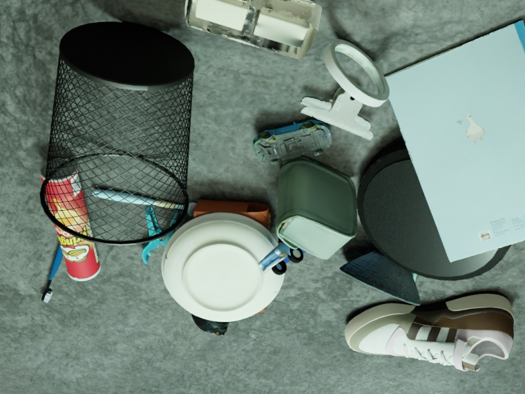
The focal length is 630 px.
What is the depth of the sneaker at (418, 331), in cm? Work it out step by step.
Opposite edges: (348, 345), (513, 328)
True size across the view ≈ 28.6 cm
Size in the image = √((513 - 348)² + (345 - 328)²) = 166 px
Distance from the camera = focal length × true size / size in the image = 630 × 28.6 / 166 = 108.5 cm
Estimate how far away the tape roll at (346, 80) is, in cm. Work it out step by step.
Opposite edges: (332, 42), (381, 105)
True size across the view ≈ 9.3 cm
Size in the image = √((381 - 332)² + (105 - 42)²) = 80 px
Distance from the camera = focal length × true size / size in the image = 630 × 9.3 / 80 = 73.2 cm
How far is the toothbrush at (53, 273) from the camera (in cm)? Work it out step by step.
Opposite edges: (61, 248), (44, 302)
True size across the view ≈ 9.6 cm
Size in the image = √((61 - 44)² + (302 - 248)²) = 57 px
Distance from the camera = focal length × true size / size in the image = 630 × 9.6 / 57 = 106.1 cm
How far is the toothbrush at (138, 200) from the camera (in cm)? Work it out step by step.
Opposite edges: (92, 192), (185, 208)
True size across the view ≈ 14.1 cm
Size in the image = √((185 - 92)² + (208 - 192)²) = 94 px
Distance from the camera = focal length × true size / size in the image = 630 × 14.1 / 94 = 94.5 cm
